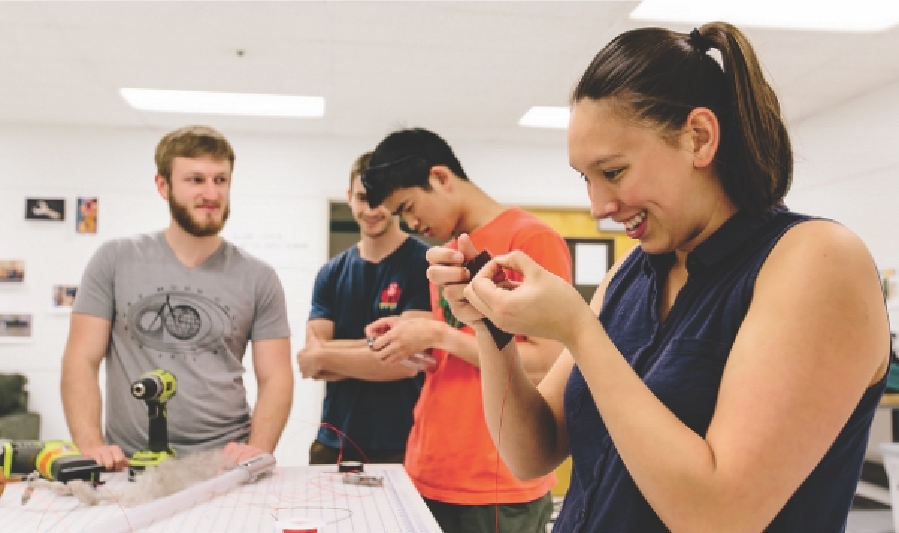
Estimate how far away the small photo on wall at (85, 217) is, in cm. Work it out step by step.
Edges: (87, 197), (86, 233)
True size ≈ 24.3 cm
Apparent size = √((87 − 86)² + (233 − 197)²) = 36 px
Focal length ≈ 700 px
Depth = focal length × true size / apparent size = 700 × 24.3 / 36 = 472.5 cm
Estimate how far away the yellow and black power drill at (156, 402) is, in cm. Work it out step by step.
Edges: (154, 370), (152, 467)
True size ≈ 22.0 cm
Apparent size = √((154 − 152)² + (467 − 370)²) = 97 px
Depth = focal length × true size / apparent size = 700 × 22.0 / 97 = 158.8 cm
